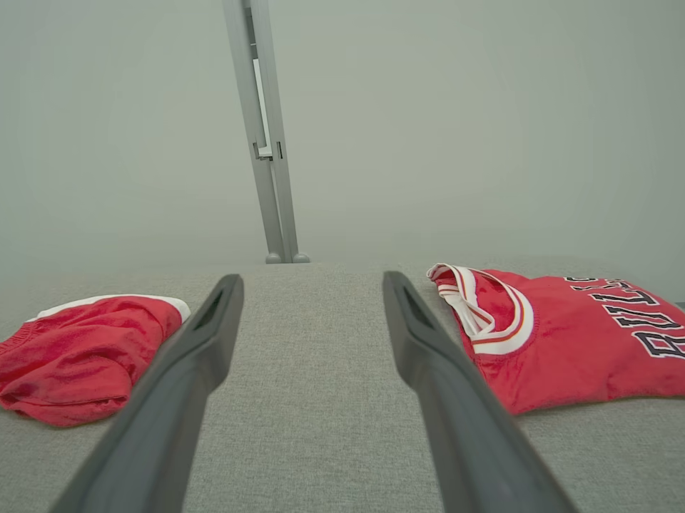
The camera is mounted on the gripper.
Input: Can you tell me which is farther away, the surface at (546, 303) or the surface at (47, 210)?
A. the surface at (546, 303)
B. the surface at (47, 210)
Output: B
Input: Looking at this photo, what's the depth of the surface at (514, 377)?
A. 18.1 inches
B. 7.0 inches
C. 11.3 inches
D. 4.4 inches
Output: C
Input: How far off is the surface at (648, 338) from whoever took this picture?
A. 12.4 inches
B. 18.3 inches
Output: A
Input: depth from camera for the surface at (320, 159)
A. 28.7 inches
B. 8.6 inches
C. 15.7 inches
Output: A
Input: From this vantage point, how far off is the surface at (34, 194)?
A. 16.4 inches
B. 31.1 inches
Output: B
Input: Guess how far the surface at (290, 229) is from the lens.
A. 31.8 inches
B. 22.6 inches
Output: A
